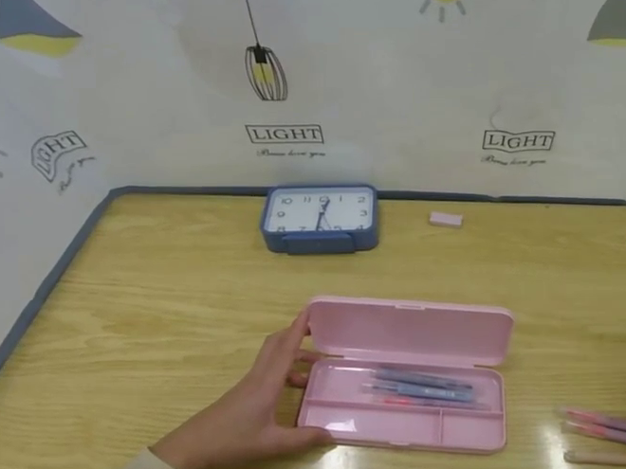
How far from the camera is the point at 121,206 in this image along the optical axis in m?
0.741

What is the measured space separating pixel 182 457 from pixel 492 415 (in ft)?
0.901

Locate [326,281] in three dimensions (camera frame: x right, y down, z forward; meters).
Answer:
(0.017, 0.065, 0.600)

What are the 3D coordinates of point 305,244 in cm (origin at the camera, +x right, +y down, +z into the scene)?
(-0.8, 1.4, 61.7)

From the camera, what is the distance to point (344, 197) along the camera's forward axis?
2.147ft

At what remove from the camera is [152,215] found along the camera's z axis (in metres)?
0.723

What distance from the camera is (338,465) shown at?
445 mm

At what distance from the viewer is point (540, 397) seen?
0.444m

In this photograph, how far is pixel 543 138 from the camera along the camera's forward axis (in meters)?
0.554

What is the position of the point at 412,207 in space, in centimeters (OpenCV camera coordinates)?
(13.7, -4.2, 65.9)

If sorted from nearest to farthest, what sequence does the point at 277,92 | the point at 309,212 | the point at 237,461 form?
the point at 237,461 → the point at 277,92 → the point at 309,212

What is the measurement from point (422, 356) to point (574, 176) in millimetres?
344

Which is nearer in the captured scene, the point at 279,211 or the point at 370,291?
the point at 370,291

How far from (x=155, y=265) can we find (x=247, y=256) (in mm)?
113

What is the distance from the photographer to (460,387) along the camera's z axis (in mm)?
465

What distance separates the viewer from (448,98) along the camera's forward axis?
53.9 centimetres

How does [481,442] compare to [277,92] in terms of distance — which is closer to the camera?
[481,442]

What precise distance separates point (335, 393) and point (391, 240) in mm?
235

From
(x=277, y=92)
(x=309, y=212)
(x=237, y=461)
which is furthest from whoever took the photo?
(x=309, y=212)

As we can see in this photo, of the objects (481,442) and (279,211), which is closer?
(481,442)

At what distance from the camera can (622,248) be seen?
546 mm

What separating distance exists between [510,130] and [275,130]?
11.47 inches

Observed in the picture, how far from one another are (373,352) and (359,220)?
204 millimetres
